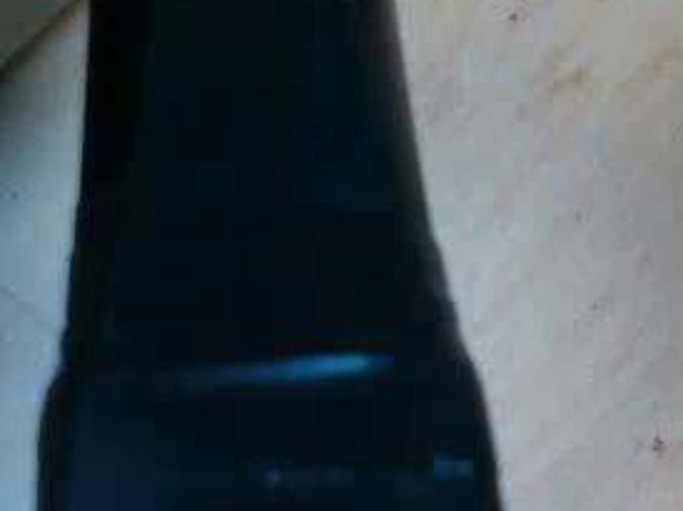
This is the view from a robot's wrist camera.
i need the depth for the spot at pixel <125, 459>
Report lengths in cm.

8.3 cm

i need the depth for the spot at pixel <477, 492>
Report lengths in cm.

8.4 cm

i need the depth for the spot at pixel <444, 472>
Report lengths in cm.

8.4 cm

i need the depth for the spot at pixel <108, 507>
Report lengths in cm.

8.1 cm

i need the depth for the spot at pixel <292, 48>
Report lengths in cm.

9.8 cm

